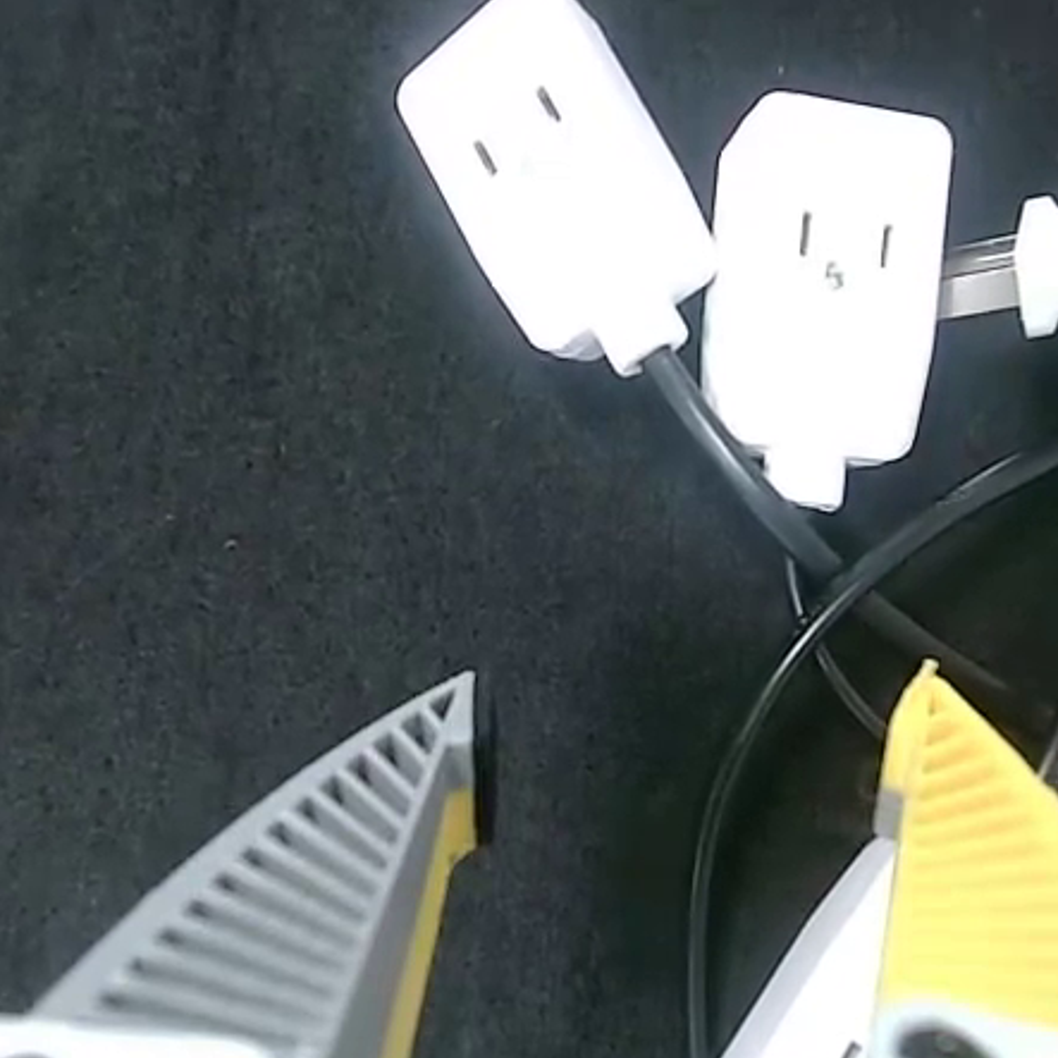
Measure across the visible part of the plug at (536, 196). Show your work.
Real size ≈ 3.2 cm
Edge pixels: (464, 238), (655, 129)
Size in pixels = √((655 - 464)² + (238 - 129)²) = 220 px
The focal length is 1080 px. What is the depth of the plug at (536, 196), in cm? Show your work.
Depth = focal length · real size / size in pixels = 1080 · 3.2 / 220 = 15.7 cm
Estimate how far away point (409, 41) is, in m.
0.179
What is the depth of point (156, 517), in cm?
16.6
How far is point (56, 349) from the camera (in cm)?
17.1
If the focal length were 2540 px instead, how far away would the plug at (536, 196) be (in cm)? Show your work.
Depth = focal length · real size / size in pixels = 2540 · 3.2 / 220 = 36.9 cm
